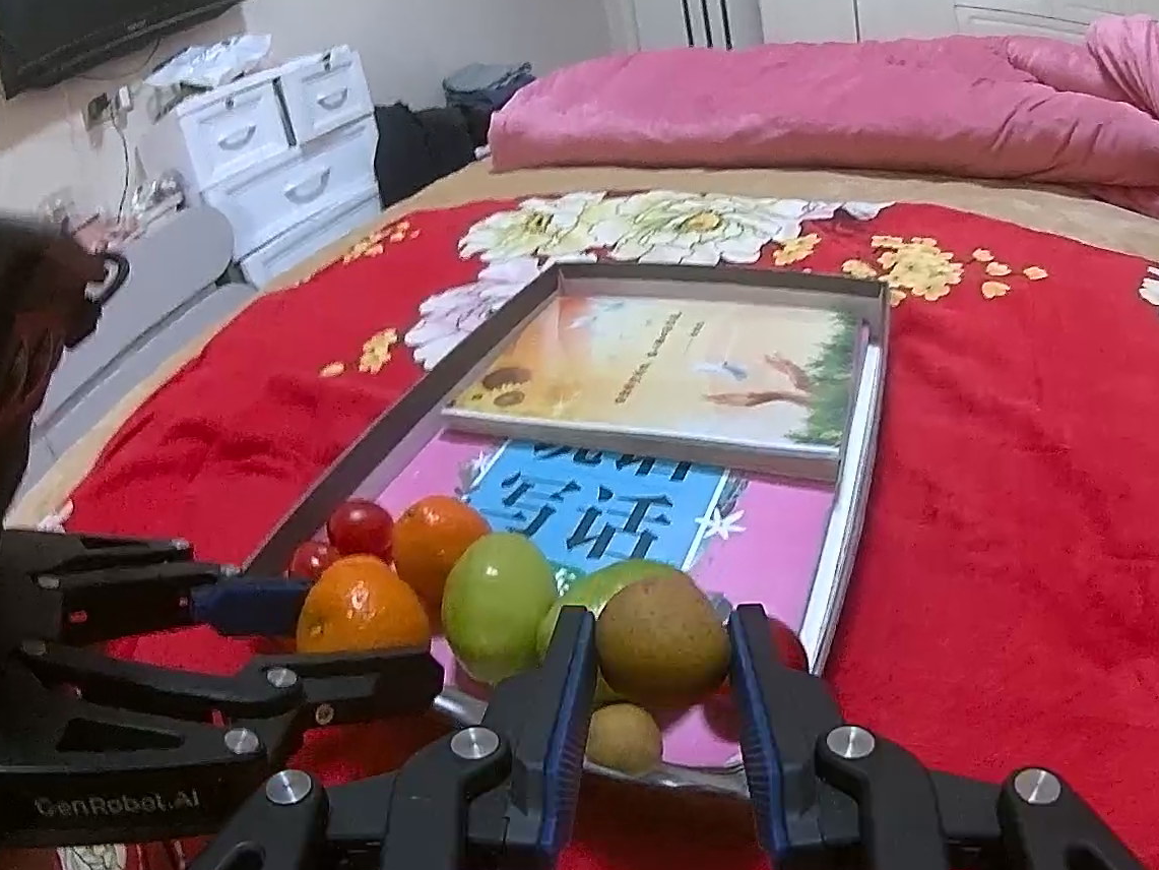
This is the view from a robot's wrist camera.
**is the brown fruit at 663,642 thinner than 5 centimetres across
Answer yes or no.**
yes

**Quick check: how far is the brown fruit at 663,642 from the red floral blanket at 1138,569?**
about 20.4 centimetres

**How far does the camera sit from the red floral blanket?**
about 19.1 centimetres

